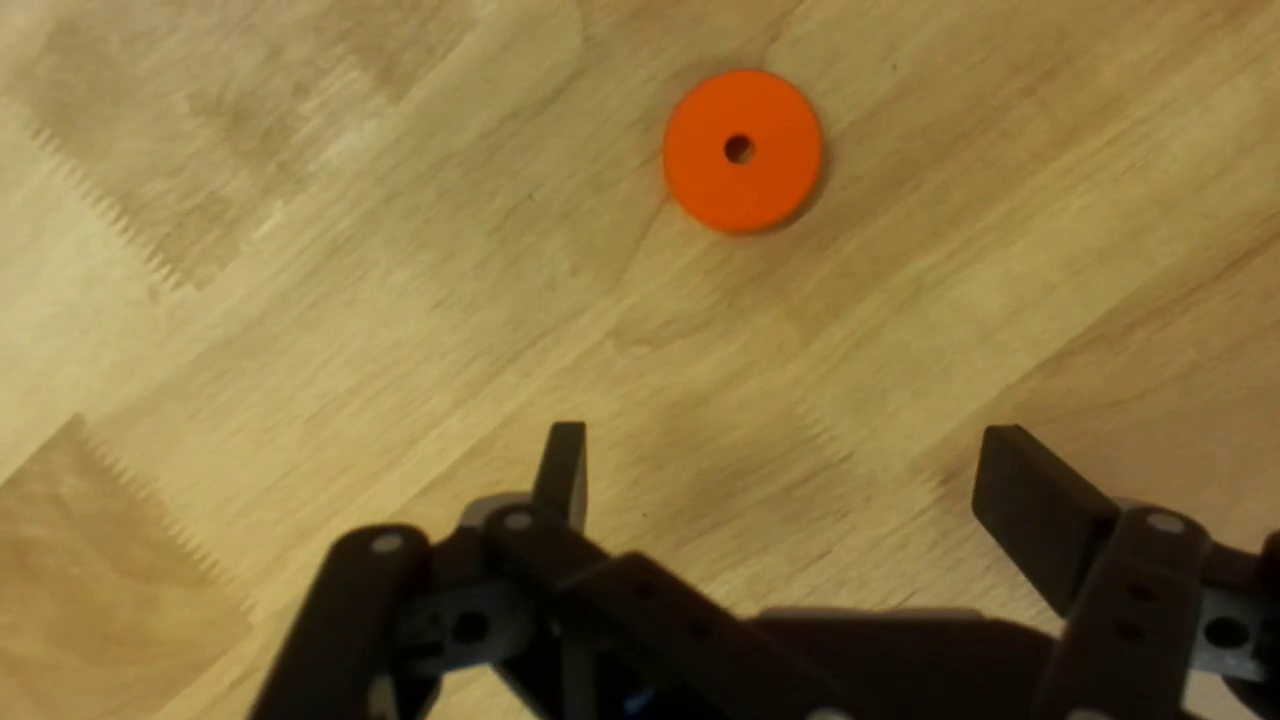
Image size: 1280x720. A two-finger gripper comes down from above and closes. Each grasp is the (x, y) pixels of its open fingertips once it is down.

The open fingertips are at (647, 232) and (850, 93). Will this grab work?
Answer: Yes

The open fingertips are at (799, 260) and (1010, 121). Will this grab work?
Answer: No

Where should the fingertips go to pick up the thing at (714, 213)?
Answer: [[633, 94], [843, 212]]

